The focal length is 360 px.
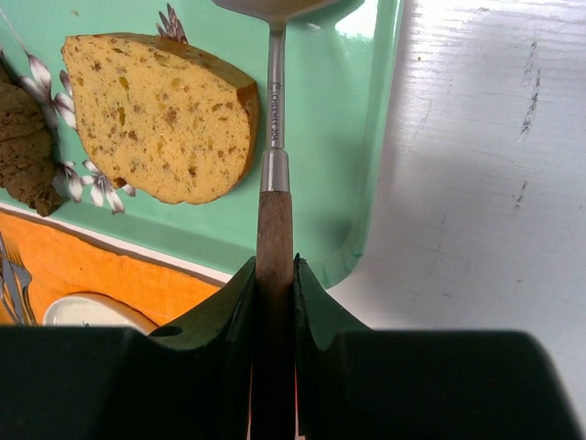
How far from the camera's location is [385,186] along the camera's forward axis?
17.3 centimetres

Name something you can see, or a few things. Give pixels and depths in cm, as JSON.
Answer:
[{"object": "wooden-handled utensil", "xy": [274, 229], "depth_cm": 11.1}]

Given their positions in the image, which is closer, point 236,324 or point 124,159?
point 236,324

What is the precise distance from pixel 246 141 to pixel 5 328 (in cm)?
13.9

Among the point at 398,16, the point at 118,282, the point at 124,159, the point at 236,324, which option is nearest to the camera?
the point at 236,324

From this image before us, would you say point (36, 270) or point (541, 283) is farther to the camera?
point (36, 270)

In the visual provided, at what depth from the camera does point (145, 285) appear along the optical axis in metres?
0.27

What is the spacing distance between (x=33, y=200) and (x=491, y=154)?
0.954 ft

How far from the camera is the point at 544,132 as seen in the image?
0.14m

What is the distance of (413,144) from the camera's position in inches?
6.27

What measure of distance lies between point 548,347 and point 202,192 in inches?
7.42

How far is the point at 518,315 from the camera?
6.80 inches

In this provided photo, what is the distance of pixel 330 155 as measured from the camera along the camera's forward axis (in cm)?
17.5

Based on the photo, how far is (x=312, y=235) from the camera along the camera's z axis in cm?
19.8

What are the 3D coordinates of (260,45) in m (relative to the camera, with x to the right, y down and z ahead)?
(-0.015, -0.084, 0.166)

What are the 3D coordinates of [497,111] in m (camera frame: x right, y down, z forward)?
(0.081, -0.045, 0.141)

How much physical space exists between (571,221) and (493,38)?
81mm

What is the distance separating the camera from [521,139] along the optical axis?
0.465 feet
